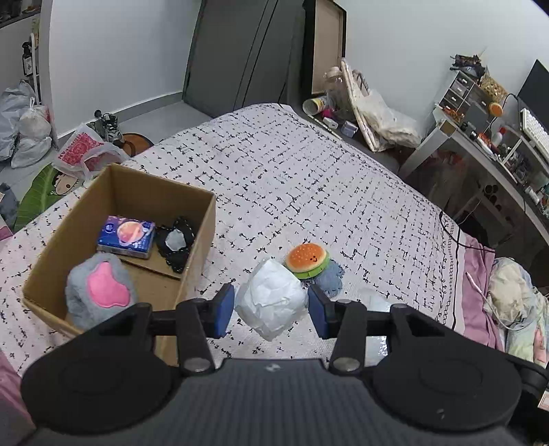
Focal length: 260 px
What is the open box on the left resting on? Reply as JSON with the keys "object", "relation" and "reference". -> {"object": "open box", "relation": "on", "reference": "white patterned sheet"}
Is the separation between the bedspread at column 308, row 178 and the camera under 30cm? -> no
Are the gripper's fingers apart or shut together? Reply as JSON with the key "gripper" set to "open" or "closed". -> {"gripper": "open"}
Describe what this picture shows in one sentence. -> A black gripper reaches over a white patterned sheet with a crumpled white item between its fingers, near a round orange and green object and an open box of soft items, with clutter around the edges.
